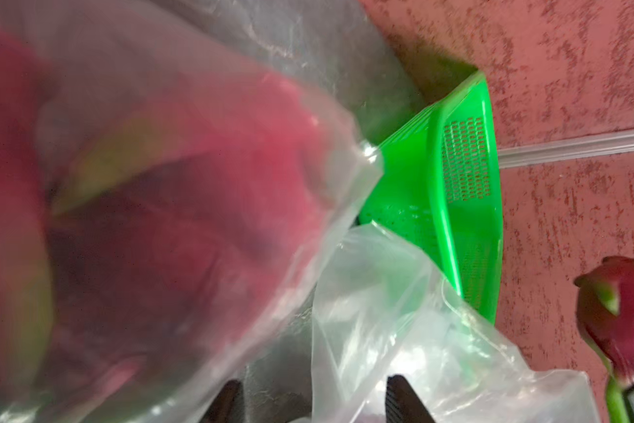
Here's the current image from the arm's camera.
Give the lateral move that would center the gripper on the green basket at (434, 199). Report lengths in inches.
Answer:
right: 3.5 inches
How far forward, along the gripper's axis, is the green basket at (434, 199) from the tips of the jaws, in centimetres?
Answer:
~15.6 centimetres
